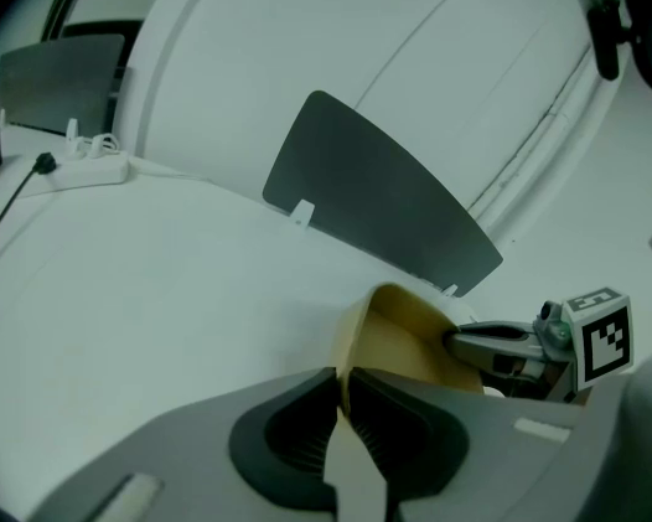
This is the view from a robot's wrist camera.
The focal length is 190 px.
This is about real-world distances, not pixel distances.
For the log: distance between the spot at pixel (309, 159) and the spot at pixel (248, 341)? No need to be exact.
32 centimetres

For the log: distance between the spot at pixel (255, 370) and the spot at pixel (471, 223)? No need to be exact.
58 centimetres

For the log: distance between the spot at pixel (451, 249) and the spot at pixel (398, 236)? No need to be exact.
19 centimetres

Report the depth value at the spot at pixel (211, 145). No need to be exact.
38 centimetres

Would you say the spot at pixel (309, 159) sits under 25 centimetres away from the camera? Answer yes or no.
No

